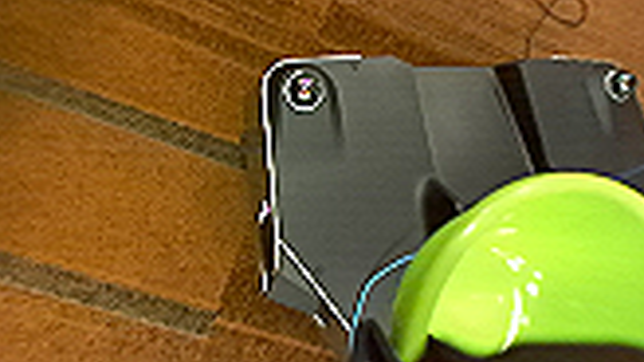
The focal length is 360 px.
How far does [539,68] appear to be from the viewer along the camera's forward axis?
582 mm

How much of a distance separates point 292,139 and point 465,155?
10.29 inches

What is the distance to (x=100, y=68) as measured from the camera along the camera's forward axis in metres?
0.695

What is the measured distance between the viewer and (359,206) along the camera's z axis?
45.4 centimetres

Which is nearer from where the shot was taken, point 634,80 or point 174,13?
point 634,80

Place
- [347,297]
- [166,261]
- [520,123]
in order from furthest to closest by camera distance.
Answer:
[166,261] > [520,123] > [347,297]

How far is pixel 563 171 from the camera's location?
54.2cm

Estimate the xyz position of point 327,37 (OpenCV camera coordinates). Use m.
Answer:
(0.013, -0.328, 0.813)

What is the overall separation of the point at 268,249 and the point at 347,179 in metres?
0.133

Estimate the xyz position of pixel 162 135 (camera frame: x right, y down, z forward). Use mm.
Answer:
(-314, -89, 704)

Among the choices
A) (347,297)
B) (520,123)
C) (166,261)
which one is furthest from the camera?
(166,261)

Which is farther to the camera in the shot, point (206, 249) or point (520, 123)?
point (206, 249)

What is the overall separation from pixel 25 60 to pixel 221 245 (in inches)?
19.92

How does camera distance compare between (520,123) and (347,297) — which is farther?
(520,123)

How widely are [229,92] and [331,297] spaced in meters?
0.506

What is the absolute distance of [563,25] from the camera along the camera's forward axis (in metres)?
0.980

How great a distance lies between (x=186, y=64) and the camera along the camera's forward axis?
73.1 centimetres

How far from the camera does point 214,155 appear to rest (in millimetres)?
720

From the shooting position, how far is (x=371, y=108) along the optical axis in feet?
1.633

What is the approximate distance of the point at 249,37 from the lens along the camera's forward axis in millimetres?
769

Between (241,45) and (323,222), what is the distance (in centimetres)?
50.5

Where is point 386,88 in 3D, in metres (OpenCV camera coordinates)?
(0.093, -0.133, 0.512)

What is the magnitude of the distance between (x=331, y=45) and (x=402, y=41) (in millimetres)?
180
